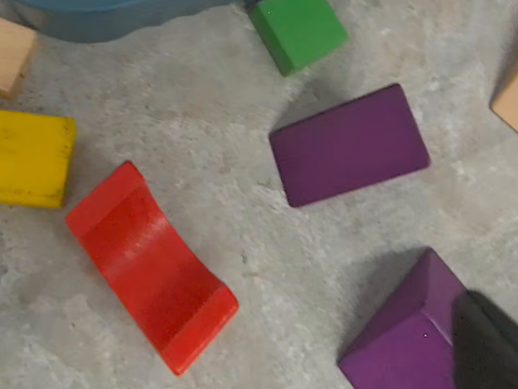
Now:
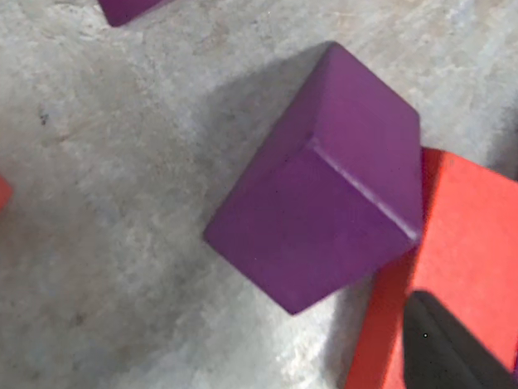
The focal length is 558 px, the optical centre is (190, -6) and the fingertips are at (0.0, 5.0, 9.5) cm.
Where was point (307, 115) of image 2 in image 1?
[417, 295]
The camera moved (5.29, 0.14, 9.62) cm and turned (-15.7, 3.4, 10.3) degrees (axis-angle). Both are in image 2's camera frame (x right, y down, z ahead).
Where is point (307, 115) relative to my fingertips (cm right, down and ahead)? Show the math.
In image 1: (417, 295)
Lens distortion: small
With the camera's turn undone = (417, 295) rotated by (15.7, -3.4, -10.3) degrees = (393, 79)
Disparity in x = 393 - 307 = 86 px
Pixels from centre = 393 - 190 = 203 px
Depth = (focal length * move right - pixels from centre * move ahead) / disparity = (558 * 5.29 - 203 * 9.62) / 86 = (2951.82 - 1952.86) / 86 = 998.96 / 86 = 11.6 cm
Right of the camera = (x - centre x) * depth / focal length = (307 - 190) * 11.6 / 558 = 2.4 cm
Down from the camera = (y - centre y) * depth / focal length = (115 - (-6)) * 11.6 / 558 = 2.5 cm
From the fingertips = (right, down, depth) - fingertips = (2.4, 2.5, 11.6) - (0.0, 5.0, 9.5) = (2.4, -2.5, 2.1) cm
Between the fingers? no
